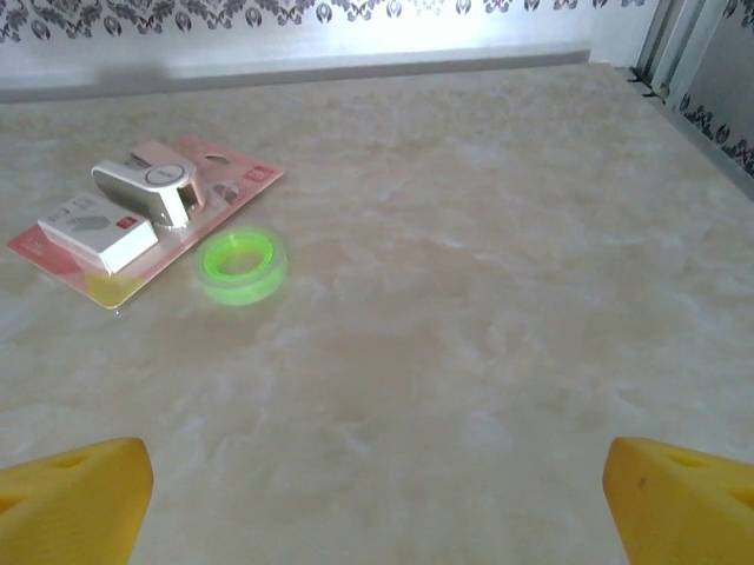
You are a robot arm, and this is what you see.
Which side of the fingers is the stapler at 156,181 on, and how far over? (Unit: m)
For the stapler at 156,181: 0.120 m to the left.

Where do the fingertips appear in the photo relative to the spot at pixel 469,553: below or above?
The fingertips appear above the spot at pixel 469,553 in the photo.

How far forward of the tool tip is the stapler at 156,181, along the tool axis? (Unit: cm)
About 18.3 cm along the axis.

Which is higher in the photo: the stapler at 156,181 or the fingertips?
The stapler at 156,181 is higher in the photo.

